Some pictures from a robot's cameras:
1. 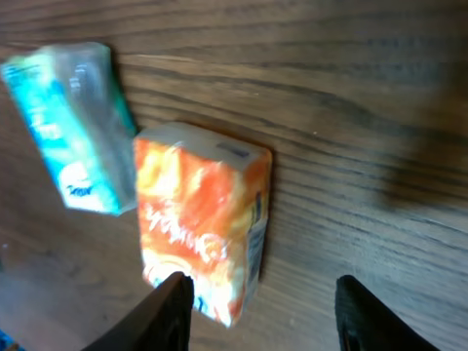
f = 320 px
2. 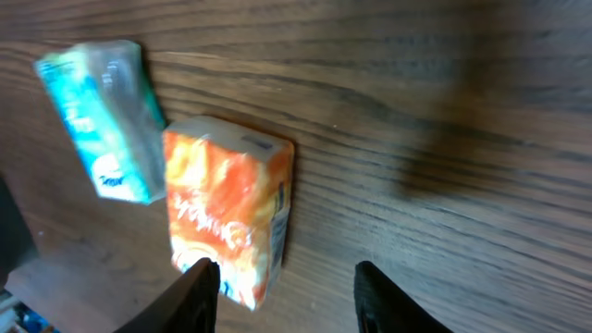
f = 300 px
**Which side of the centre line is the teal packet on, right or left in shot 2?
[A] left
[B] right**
A

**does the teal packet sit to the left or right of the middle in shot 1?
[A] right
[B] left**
B

